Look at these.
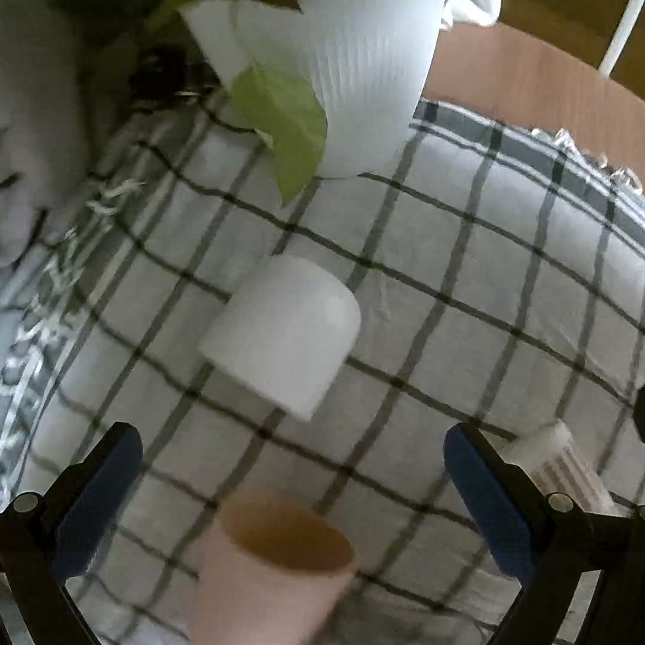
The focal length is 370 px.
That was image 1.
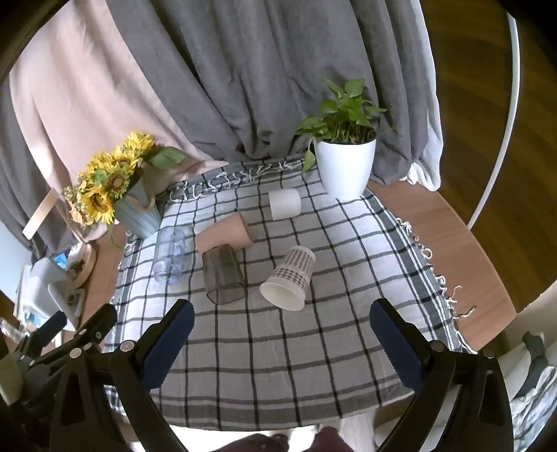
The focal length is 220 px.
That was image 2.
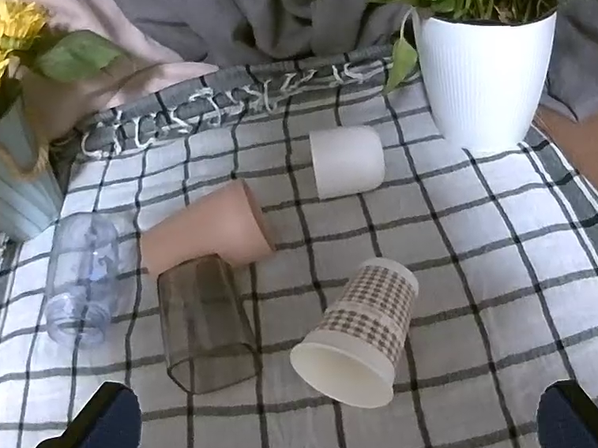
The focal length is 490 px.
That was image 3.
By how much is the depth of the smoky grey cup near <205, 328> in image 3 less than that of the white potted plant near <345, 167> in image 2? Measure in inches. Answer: 3.0
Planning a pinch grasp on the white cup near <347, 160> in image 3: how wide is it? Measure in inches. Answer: 2.7
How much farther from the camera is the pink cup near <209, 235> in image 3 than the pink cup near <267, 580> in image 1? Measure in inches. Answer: 10.6
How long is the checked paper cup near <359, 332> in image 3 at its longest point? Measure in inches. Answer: 4.3
